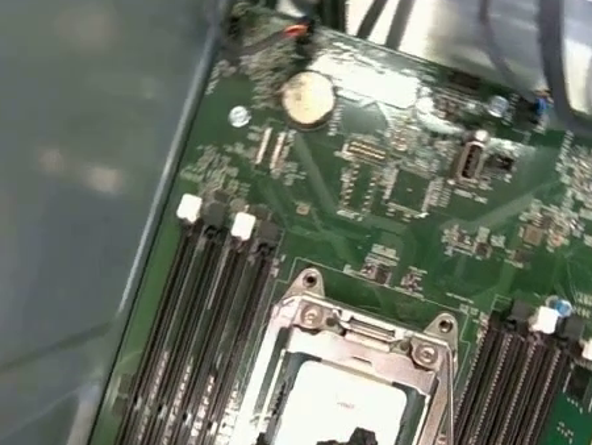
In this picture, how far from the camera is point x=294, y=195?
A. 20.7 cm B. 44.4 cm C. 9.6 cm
A. 20.7 cm
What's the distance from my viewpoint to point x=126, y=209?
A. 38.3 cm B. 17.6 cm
B. 17.6 cm
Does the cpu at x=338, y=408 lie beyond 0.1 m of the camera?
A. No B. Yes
B. Yes
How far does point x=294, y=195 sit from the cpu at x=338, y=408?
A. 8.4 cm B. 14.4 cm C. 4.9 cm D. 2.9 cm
A. 8.4 cm
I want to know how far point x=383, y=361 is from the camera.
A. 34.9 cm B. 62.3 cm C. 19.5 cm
C. 19.5 cm
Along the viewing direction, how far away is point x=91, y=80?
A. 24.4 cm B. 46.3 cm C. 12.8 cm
C. 12.8 cm
